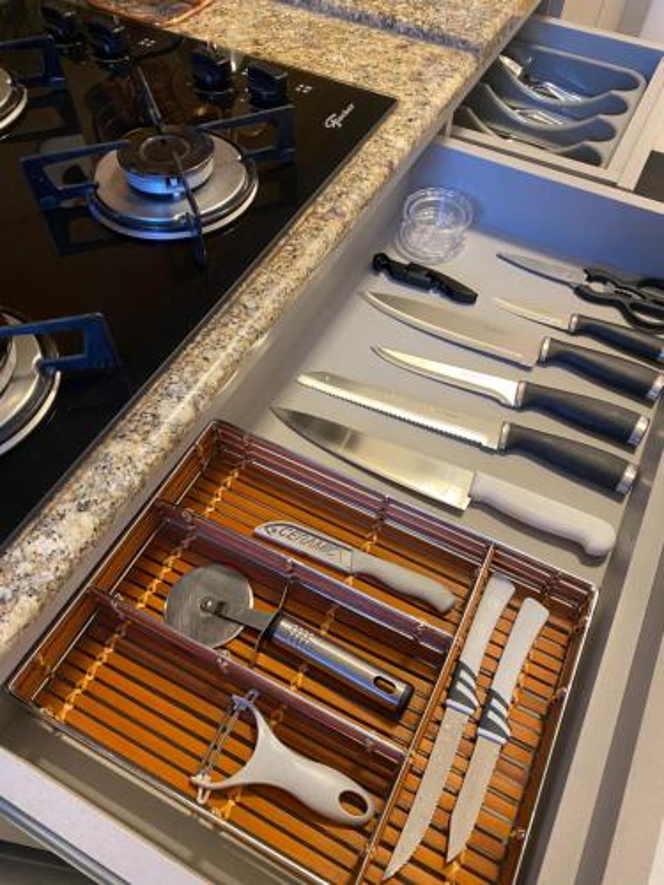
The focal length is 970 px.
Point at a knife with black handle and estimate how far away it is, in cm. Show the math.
Location: (532, 399)
Endpoints: (372, 349), (645, 430)
Size in pixels = sqrt((645 - 372)^2 + (430 - 349)^2) = 285 px
Real size ≈ 26.1 cm
Distance from the camera = focal length * real size / size in pixels = 970 * 26.1 / 285 = 88.8 cm
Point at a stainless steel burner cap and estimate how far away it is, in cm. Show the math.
Location: (174, 207)
Endpoints: (91, 209), (257, 186)
Size in pixels = sqrt((257 - 91)^2 + (209 - 186)^2) = 168 px
Real size ≈ 14.0 cm
Distance from the camera = focal length * real size / size in pixels = 970 * 14.0 / 168 = 80.8 cm
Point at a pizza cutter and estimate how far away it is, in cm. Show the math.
Location: (234, 611)
Endpoints: (172, 586), (409, 696)
Size in pixels = sqrt((409 - 172)^2 + (696 - 586)^2) = 261 px
Real size ≈ 21.0 cm
Distance from the camera = focal length * real size / size in pixels = 970 * 21.0 / 261 = 78.0 cm
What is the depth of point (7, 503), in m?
0.650
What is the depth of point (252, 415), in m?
0.901
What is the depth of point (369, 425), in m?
0.902
